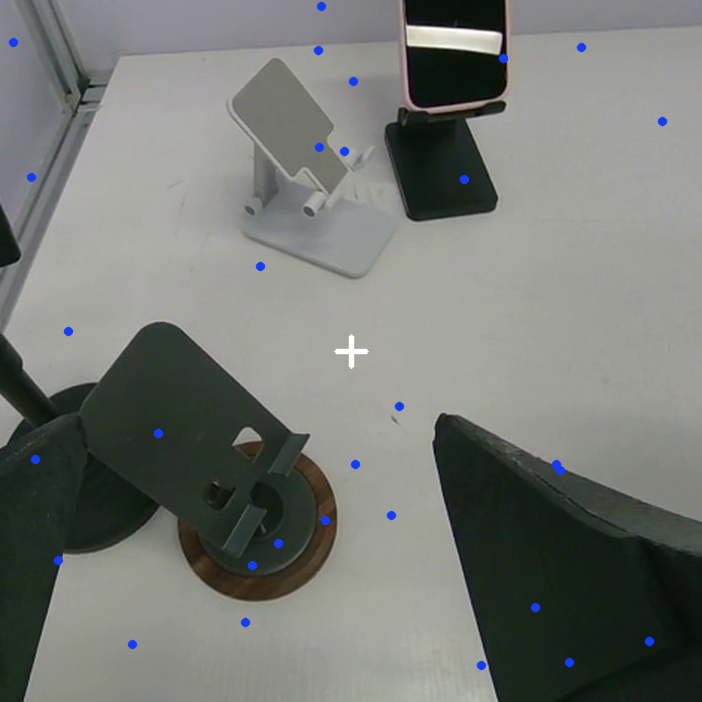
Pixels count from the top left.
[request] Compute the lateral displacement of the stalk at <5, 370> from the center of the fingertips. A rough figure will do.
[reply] left 121 mm
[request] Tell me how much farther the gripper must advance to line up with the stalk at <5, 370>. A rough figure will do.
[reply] 88 mm
